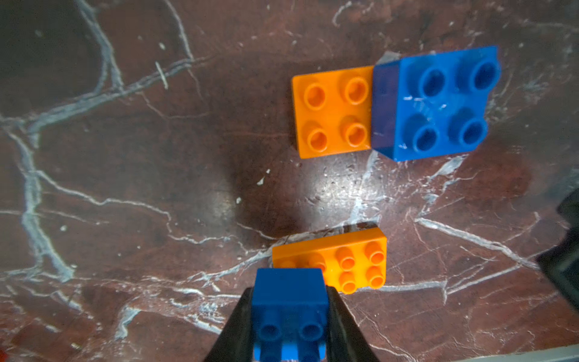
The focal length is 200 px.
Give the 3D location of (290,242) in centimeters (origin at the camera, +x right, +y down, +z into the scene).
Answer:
(0.1, 3.4, 11.8)

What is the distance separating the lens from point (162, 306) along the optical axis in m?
0.127

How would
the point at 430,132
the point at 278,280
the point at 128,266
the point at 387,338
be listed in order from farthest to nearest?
1. the point at 387,338
2. the point at 128,266
3. the point at 278,280
4. the point at 430,132

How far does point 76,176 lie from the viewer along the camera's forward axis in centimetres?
9.5

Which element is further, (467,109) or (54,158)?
(54,158)

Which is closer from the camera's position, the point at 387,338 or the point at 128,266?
the point at 128,266

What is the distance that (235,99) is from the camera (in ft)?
0.293

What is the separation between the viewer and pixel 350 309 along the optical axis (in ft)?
0.464

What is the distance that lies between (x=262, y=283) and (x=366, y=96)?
0.086 meters

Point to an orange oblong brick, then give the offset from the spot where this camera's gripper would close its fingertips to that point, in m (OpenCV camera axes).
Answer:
(347, 260), offset (0.032, -0.010, 0.015)

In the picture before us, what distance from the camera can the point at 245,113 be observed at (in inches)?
3.61

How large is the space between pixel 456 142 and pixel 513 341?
219 millimetres

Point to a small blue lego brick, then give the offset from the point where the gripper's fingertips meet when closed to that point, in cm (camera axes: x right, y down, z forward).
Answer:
(289, 313), offset (0.0, 0.0, -1.4)

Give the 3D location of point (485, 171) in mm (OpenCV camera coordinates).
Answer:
(110, -5, 112)

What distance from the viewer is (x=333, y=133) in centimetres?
8.7

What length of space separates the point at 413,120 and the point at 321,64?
44 mm

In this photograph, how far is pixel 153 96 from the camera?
0.086 meters

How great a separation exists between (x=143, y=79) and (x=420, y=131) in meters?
0.108

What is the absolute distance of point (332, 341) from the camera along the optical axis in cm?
7.6
